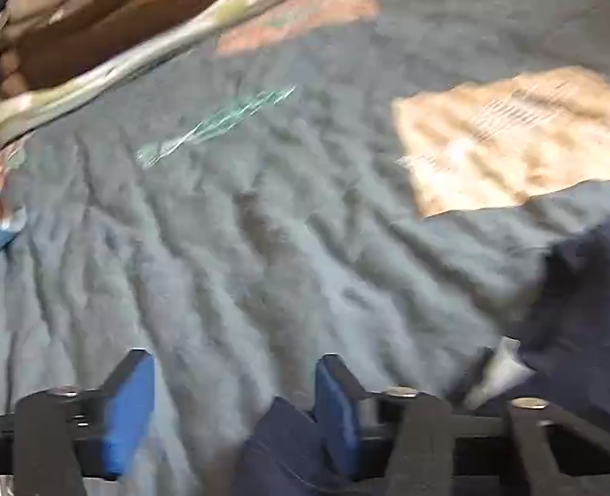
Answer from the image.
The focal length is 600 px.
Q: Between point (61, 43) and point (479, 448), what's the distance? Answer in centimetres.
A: 88.5
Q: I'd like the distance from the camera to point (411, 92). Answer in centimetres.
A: 53.5
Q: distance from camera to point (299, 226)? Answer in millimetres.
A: 414
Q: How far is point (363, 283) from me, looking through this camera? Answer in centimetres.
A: 34.7
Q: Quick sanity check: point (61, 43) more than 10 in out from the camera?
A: Yes.
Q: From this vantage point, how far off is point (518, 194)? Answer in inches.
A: 14.5
